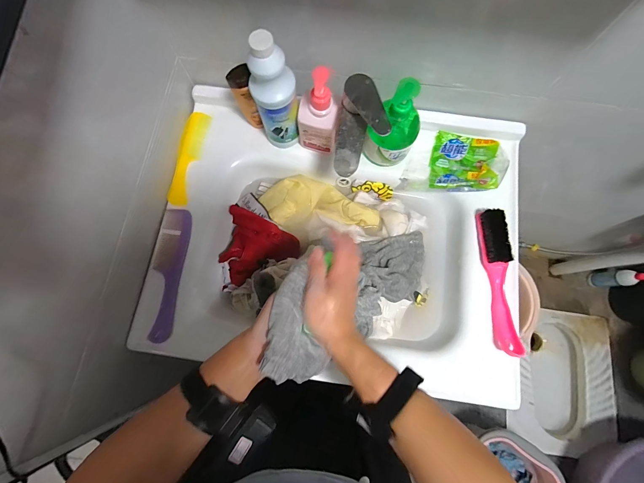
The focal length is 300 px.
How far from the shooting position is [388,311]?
1.665ft

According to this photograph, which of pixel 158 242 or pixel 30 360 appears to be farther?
pixel 158 242

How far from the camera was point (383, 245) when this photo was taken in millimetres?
529

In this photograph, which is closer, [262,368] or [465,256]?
[262,368]

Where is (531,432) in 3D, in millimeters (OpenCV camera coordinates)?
(791, 722, 1116)

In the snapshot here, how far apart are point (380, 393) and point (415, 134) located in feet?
1.24

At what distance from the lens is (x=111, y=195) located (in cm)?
39.7

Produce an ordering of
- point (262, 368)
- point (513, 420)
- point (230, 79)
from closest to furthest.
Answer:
point (262, 368), point (230, 79), point (513, 420)

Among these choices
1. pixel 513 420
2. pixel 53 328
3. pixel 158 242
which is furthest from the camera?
pixel 513 420

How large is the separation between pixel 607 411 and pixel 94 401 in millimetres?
1663

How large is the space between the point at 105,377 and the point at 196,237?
232 mm

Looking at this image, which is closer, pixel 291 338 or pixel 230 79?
pixel 291 338

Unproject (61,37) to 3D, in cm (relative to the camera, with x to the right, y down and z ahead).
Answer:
(-26.1, -20.5, 29.7)

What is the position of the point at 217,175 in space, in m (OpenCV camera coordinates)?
(-0.185, -0.116, 0.521)

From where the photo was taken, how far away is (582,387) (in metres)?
1.20

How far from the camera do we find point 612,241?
1.03 m

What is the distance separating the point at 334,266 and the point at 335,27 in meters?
0.40

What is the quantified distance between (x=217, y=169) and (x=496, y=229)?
48.1 centimetres

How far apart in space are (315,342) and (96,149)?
0.36m

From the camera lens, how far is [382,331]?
0.50 metres

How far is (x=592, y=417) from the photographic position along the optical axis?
1.15m

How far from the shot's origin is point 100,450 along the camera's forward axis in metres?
0.26

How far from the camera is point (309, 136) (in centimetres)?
49.0
